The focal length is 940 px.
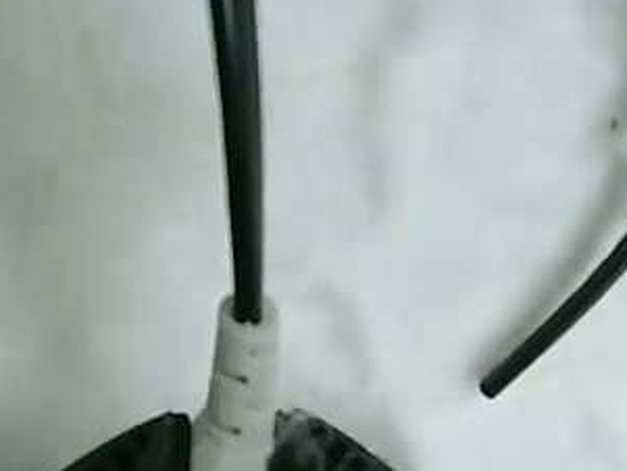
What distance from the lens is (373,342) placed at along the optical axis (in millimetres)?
167

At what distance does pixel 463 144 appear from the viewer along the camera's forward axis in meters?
0.16

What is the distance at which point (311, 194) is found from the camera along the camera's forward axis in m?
0.16

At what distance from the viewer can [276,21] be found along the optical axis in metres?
0.15

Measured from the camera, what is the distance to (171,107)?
15.6 centimetres

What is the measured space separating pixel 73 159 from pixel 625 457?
4.35 inches

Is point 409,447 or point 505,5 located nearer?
point 505,5

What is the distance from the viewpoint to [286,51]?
153mm

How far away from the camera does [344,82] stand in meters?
0.15

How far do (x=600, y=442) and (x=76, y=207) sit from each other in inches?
4.00

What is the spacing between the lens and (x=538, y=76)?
15.3 cm

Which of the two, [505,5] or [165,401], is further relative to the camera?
[165,401]

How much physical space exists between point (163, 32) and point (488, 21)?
5.1cm

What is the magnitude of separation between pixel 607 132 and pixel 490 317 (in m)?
0.04

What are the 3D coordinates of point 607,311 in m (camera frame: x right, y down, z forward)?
(0.049, 0.013, 0.164)

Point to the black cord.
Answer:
(228,78)

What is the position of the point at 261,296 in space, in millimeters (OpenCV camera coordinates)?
(-7, 8, 119)
